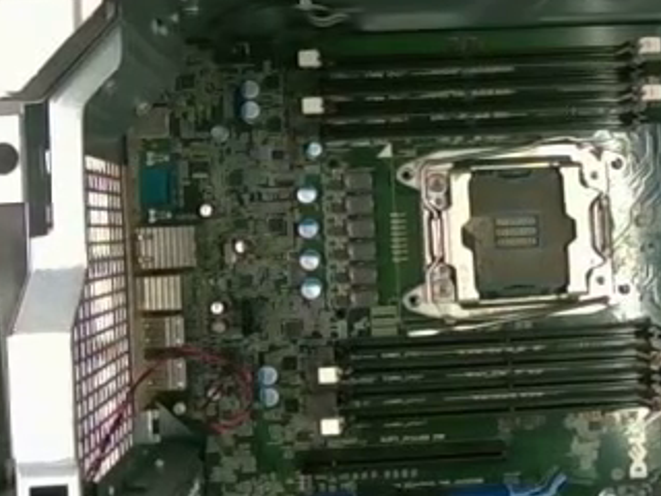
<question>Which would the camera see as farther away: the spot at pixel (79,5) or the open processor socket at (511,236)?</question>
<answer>The open processor socket at (511,236).</answer>
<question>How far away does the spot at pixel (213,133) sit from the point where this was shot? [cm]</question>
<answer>35.9 centimetres.</answer>
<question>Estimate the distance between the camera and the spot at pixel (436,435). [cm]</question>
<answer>36.1 centimetres.</answer>
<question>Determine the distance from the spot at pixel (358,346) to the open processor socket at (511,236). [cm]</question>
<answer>8.2 centimetres.</answer>
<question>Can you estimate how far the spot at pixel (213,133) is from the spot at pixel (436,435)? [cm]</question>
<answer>16.5 centimetres.</answer>
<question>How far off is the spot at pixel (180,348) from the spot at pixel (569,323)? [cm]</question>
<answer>17.0 centimetres.</answer>
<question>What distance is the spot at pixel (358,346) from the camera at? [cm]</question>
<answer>35.8 centimetres.</answer>
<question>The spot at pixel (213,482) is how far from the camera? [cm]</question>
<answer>36.4 centimetres.</answer>
